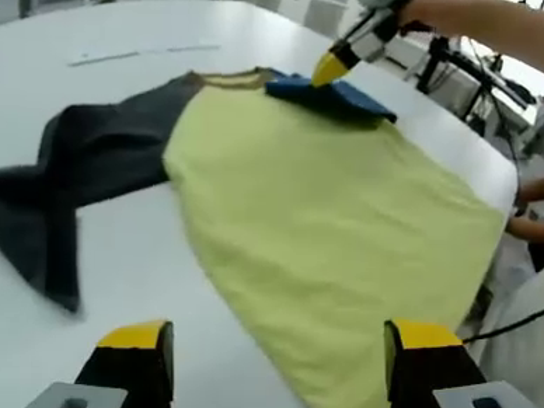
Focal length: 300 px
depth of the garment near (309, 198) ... 0.262 m
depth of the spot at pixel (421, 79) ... 0.819 m
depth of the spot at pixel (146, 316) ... 0.160 m
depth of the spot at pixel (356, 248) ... 0.234 m
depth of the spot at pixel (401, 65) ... 4.160 m
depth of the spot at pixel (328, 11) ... 3.515 m
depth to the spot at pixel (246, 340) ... 0.166 m
